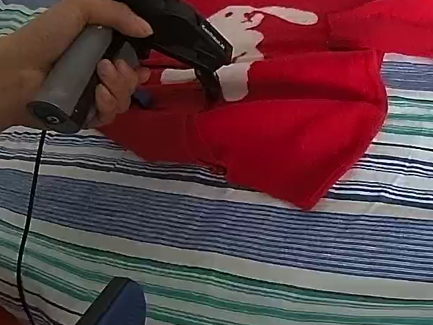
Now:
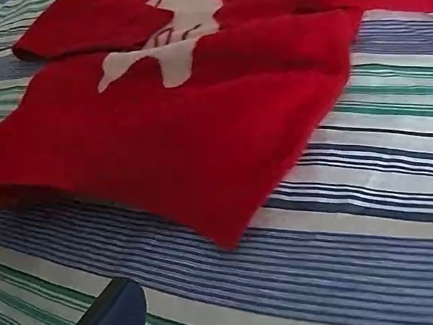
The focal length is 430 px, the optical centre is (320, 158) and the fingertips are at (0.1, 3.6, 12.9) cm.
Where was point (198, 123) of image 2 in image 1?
[258, 132]
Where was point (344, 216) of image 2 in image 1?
[379, 204]
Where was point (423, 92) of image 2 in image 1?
[432, 119]
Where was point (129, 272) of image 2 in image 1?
[206, 244]
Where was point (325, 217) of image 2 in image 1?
[365, 204]
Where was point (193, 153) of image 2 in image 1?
[259, 156]
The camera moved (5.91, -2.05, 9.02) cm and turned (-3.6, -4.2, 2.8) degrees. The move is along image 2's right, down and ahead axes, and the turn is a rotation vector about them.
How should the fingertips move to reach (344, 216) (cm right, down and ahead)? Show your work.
In image 1: (379, 204)
Lens distortion: small
Corrected for the turn = (379, 204) rotated by (3.6, 4.2, -2.8) degrees = (413, 174)
Parallax in x = 413 - 344 = 69 px
Pixels from centre = 413 - 320 = 93 px
Depth = (focal length · move right - pixels from centre · move ahead) / parallax = (430 · 5.91 - 93 · 9.02) / 69 = (2541.3 - 838.86) / 69 = 1702.44 / 69 = 24.7 cm
Right of the camera = (x - centre x) · depth / focal length = (344 - 320) · 24.7 / 430 = 1.4 cm
Down from the camera = (y - centre y) · depth / focal length = (216 - 158) · 24.7 / 430 = 3.3 cm
From the fingertips = (right, down, depth) - fingertips = (1.4, 3.3, 24.7) - (0.1, 3.6, 12.9) = (1.3, -0.3, 11.8) cm
Would closing now pinch that exact spot? no
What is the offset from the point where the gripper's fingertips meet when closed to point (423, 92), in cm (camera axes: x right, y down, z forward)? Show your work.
In image 1: (432, 119)
Lens distortion: small
Corrected for the turn = (432, 119) rotated by (3.6, 4.2, -2.8) degrees = (465, 84)
Parallax in x = 465 - 423 = 42 px
Pixels from centre = 465 - 320 = 145 px
Depth = (focal length · move right - pixels from centre · move ahead) / parallax = (430 · 5.91 - 145 · 9.02) / 42 = (2541.3 - 1307.9) / 42 = 1233.4 / 42 = 29.4 cm
Right of the camera ≈ 7.3 cm
Down from the camera ≈ -4.7 cm
From the fingertips = (right, down, depth) - fingertips = (7.3, -4.7, 29.4) - (0.1, 3.6, 12.9) = (7.2, -8.3, 16.5) cm
Would closing now pinch that exact spot? no
